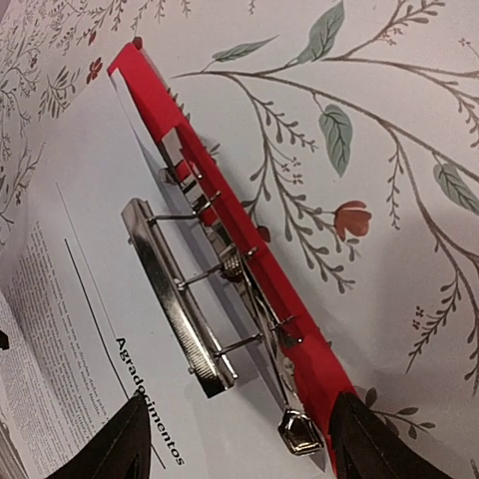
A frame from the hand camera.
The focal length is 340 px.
[request] If a plate must go to the right of both the files @ column 56, row 289 and the metal clamp bar @ column 176, row 299 in the image, which one must it go beside, the files @ column 56, row 289 or the metal clamp bar @ column 176, row 299?
[reply] the metal clamp bar
[request] If the two objects were slid sideways until they lined up along the camera's line of sight, which would block the other from view, the files @ column 56, row 289 or the metal clamp bar @ column 176, row 299?
[reply] the metal clamp bar
[request] Were the wrist camera rolled upside down about its lens axis, would the files @ column 56, row 289 show up to the left or right of the metal clamp bar @ column 176, row 299?
[reply] right
[request] Judging sizes from this photo as if everything were the same distance away, would you underestimate or overestimate the size of the metal clamp bar @ column 176, row 299 relative to the files @ column 56, row 289?
[reply] overestimate
